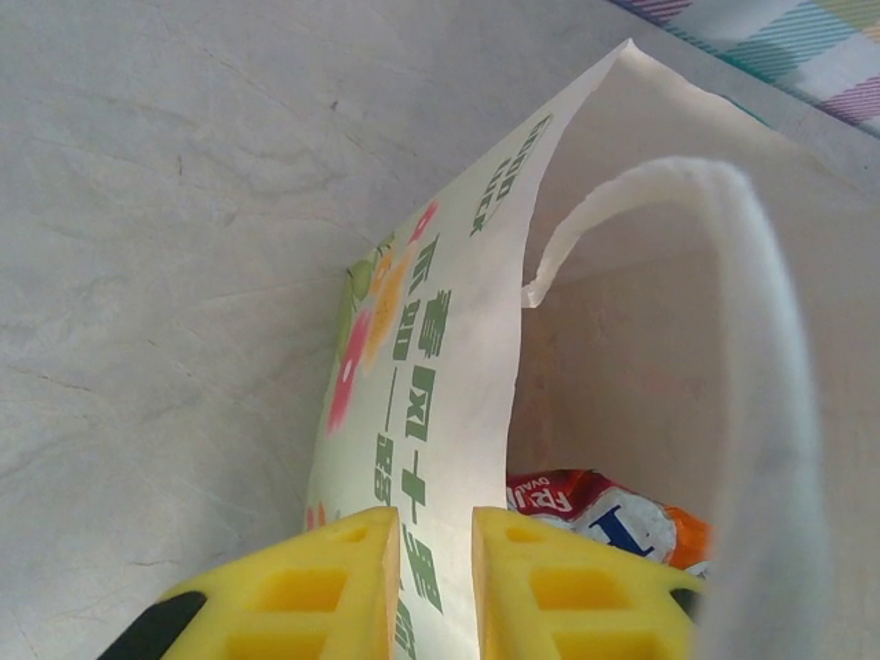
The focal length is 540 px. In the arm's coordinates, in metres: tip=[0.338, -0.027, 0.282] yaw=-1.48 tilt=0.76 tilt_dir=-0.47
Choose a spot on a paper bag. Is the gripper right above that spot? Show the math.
Paper bag: at (622, 385)
Where the gripper would land: (239, 456)
Gap right in the picture ≈ 0.177 m
Gap up in the picture ≈ 0.039 m
Picture right, in the arm's axes = (cos(yaw), sin(yaw)) = (cos(-1.48), sin(-1.48)) = (0.091, -0.996)
Picture up, in the arm's axes = (-sin(yaw), cos(yaw)) = (0.996, 0.091)
Move = gap right × picture right + gap up × picture up = 0.177 × (0.091, -0.996) + 0.039 × (0.996, 0.091) = (0.055, -0.173) m
Target = tip + move = (0.338, -0.027) + (0.055, -0.173) = (0.393, -0.200) m
Distance to move = √(0.055² + (-0.173)²) = 0.182 m
Lined up (within 0.02 m)? 0.182 ≥ 0.02, so no
